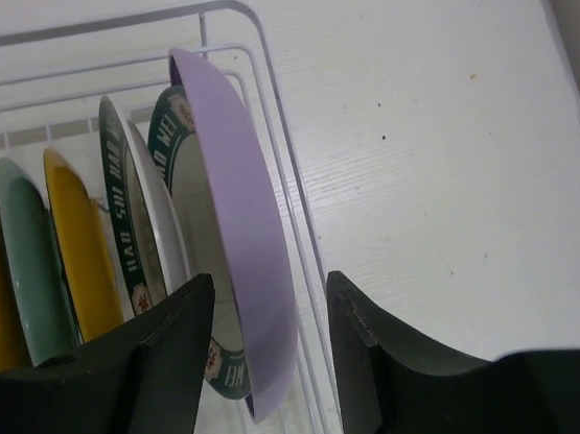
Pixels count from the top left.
Q1. Tell me how far into the scene the lavender plate at pixel (235, 183) sits, measured from the camera. Answer in a sentence.
A1. I'd estimate 144 millimetres.

Q2. In three-dimensional space, how far apart are the lavender plate at pixel (235, 183) and point (449, 308)? Tell me briefly.
A2. Around 287 millimetres, point to point.

Q3. Any idea how far point (21, 344) is from point (105, 425)? Tell me briefly.
A3. Somewhere around 151 millimetres.

Q4. What depth would a depth sensor at the camera report for point (258, 334)? Tell me briefly.
A4. Roughly 146 millimetres from the viewpoint.

Q5. I need to know: is point (538, 0) nearer the camera than point (105, 425) is? Yes or no?
A5. No.

Q6. Guess how far point (21, 344) is from the lens. Tell me briefly.
A6. 178 millimetres or so.

